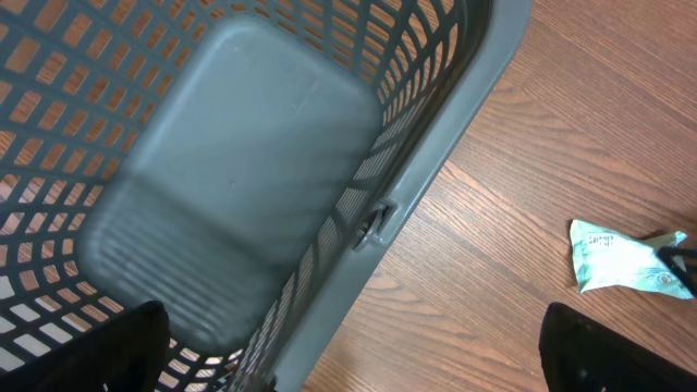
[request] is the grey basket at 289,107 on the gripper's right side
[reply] No.
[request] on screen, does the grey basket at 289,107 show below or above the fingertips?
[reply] Above.
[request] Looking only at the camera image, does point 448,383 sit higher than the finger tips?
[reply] No.
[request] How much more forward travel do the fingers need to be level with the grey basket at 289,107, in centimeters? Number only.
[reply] 35
